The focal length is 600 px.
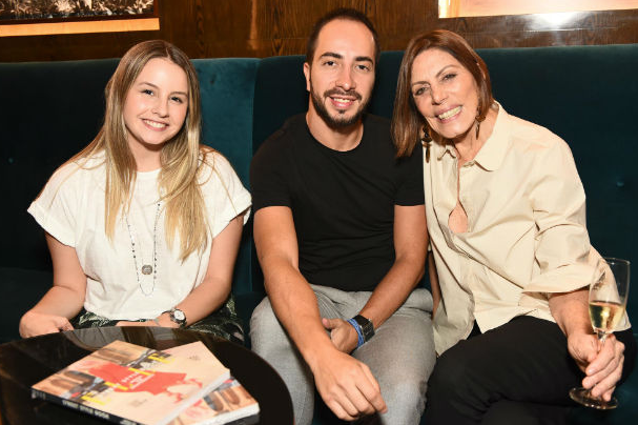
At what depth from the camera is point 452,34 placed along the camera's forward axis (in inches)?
65.5

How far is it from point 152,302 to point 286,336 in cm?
43

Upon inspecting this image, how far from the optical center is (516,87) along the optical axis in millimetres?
1924

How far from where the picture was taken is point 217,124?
7.58 feet

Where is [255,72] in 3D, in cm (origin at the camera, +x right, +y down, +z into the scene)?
(-24, -54, 232)

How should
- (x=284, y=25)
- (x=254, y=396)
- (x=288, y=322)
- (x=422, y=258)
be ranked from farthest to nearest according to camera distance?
(x=284, y=25) → (x=422, y=258) → (x=288, y=322) → (x=254, y=396)

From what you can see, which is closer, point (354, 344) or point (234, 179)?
point (354, 344)

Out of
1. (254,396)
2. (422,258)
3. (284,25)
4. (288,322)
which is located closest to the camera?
(254,396)

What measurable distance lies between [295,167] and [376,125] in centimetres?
30

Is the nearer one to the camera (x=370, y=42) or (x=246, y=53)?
(x=370, y=42)

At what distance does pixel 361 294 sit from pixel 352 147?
46 centimetres

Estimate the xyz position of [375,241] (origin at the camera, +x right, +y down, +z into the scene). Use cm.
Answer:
(18, 9, 190)

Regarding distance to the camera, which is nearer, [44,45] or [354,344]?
[354,344]

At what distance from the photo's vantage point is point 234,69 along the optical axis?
231 cm

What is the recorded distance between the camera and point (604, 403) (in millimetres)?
1288

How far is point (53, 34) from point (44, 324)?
6.09 feet

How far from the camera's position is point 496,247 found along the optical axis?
1.62 metres

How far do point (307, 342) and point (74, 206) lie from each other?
0.85m

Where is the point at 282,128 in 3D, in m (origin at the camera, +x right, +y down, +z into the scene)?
(-0.12, -0.27, 1.96)

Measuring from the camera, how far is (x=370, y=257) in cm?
191

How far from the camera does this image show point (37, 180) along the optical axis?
8.33 ft

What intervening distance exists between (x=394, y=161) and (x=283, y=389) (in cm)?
93

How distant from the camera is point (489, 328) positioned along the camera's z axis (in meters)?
1.61
